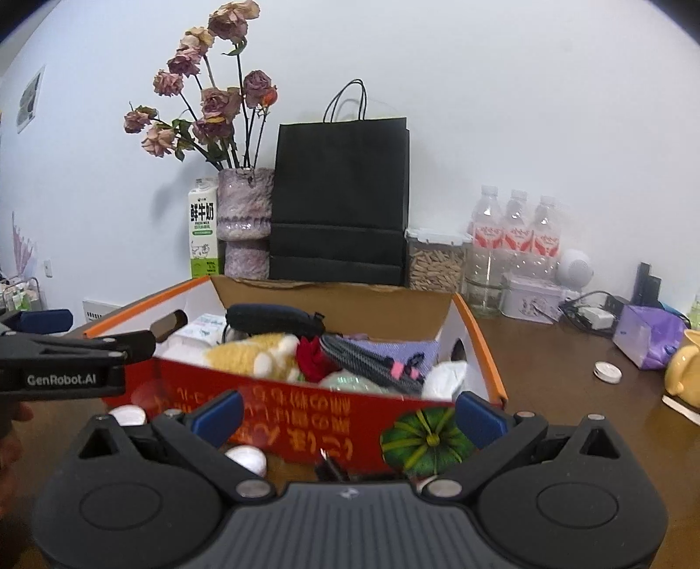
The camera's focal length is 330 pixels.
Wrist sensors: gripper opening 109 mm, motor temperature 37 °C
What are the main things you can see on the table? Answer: Cardboard box of items, flower vase, milk carton, black paper bag, clear container, plastic bottles
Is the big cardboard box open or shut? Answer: The box is open at the top, with its contents showing.
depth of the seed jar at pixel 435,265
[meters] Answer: 0.559
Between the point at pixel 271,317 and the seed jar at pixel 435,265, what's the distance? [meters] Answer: 0.360
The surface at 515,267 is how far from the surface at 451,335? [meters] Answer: 0.317
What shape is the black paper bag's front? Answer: Its front is roughly rectangular.
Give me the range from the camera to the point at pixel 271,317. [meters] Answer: 0.291
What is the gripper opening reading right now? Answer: 109 mm
